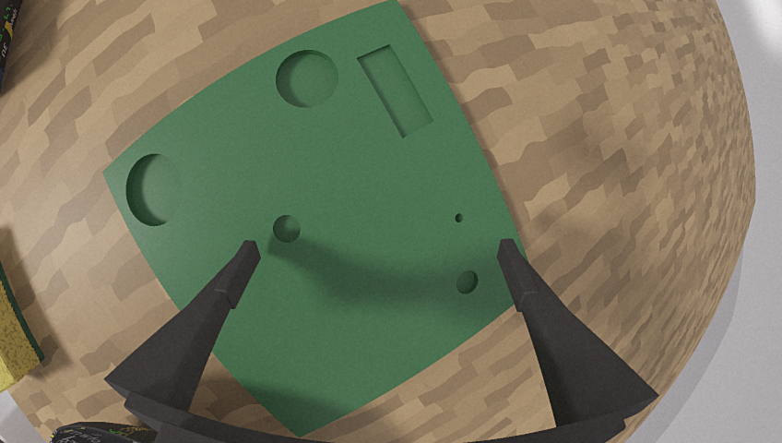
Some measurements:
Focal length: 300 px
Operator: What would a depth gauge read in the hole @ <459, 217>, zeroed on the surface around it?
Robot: 0.005 m
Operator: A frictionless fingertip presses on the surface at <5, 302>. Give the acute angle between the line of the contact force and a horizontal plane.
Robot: 3 deg
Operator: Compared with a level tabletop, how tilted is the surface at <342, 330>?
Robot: 0 deg
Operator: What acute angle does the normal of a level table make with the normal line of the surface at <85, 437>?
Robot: 46 deg
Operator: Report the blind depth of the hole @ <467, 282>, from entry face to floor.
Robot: 0.004 m
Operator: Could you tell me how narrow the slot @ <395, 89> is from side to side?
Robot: 0.019 m
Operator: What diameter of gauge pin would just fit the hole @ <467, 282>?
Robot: 0.014 m
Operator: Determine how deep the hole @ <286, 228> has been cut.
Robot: 0.005 m
